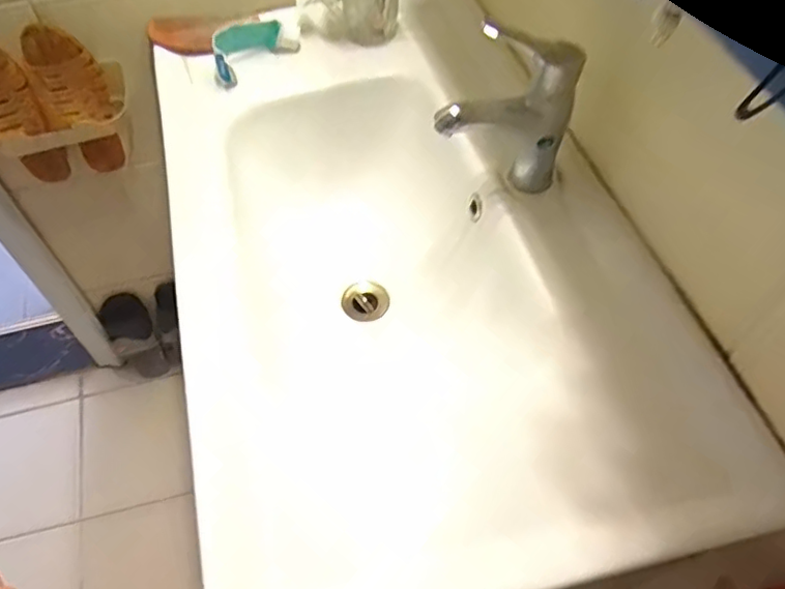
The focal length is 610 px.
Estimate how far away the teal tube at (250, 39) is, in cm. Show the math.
Endpoints: (212, 41), (280, 34)
Real span ≈ 9.1 cm
Span in pixels = √((280 − 212)² + (41 − 34)²) = 68 px
Distance = focal length × real span ÷ span in pixels = 610 × 9.1 ÷ 68 = 81.6 cm
